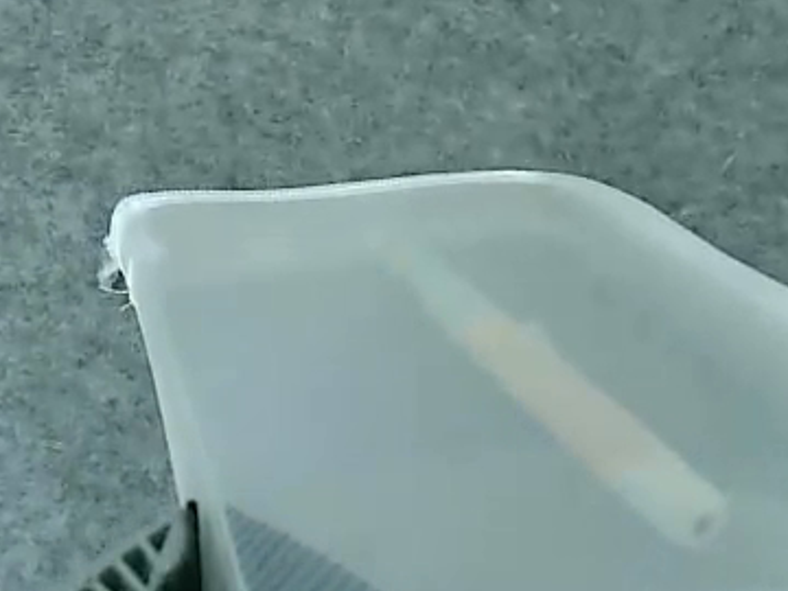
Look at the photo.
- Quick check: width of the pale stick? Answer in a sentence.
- The width of the pale stick is 1.3 centimeters.
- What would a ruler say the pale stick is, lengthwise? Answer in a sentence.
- In the real world, the longest dimension of the pale stick is about 7.9 centimeters.
